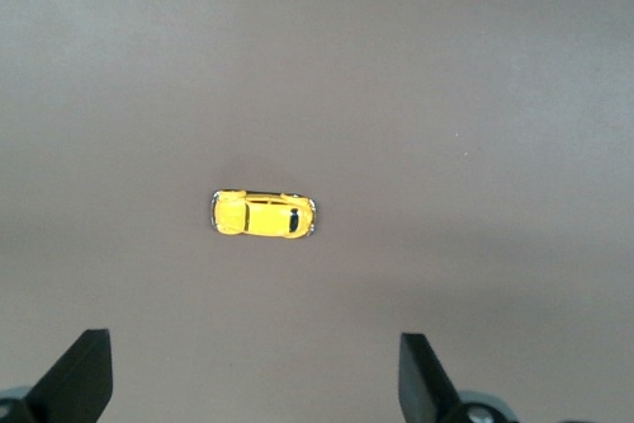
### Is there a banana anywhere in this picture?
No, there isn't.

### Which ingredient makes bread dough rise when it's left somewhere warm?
Yeast.

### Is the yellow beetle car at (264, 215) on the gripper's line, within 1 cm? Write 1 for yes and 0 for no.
0

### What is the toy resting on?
A plain grey surface.

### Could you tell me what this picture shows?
A small yellow toy car sits on a plain grey surface, with two dark gripper fingers visible at the bottom edge.

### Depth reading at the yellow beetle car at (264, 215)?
Approximately 50.6 cm.

